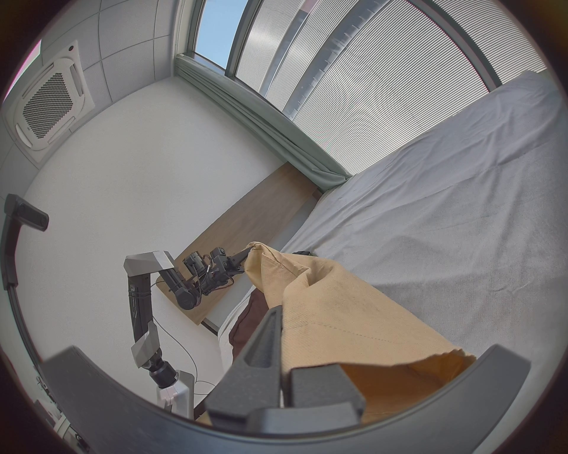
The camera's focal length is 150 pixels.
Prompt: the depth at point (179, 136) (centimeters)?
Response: Roughly 106.3 centimeters.

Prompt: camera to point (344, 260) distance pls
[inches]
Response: Estimated at 17.7 inches.

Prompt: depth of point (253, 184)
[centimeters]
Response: Roughly 124.1 centimeters from the viewpoint.

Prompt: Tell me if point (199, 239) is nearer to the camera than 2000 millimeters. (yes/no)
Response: yes

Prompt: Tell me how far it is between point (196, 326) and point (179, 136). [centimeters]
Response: About 151.4 centimeters apart.

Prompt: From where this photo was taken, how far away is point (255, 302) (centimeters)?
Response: Looks like 58.2 centimeters.

